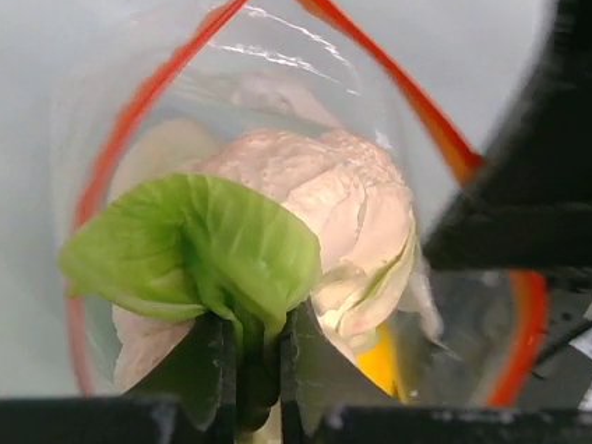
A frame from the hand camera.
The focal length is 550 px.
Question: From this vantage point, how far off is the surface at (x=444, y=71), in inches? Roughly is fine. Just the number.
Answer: 17

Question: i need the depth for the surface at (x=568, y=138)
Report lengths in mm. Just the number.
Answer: 145

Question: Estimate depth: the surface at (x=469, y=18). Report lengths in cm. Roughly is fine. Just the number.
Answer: 44

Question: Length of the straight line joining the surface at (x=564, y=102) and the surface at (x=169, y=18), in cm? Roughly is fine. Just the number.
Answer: 31

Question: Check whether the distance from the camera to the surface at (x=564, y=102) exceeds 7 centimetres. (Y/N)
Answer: Y.

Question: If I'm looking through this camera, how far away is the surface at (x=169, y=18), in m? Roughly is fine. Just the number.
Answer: 0.38

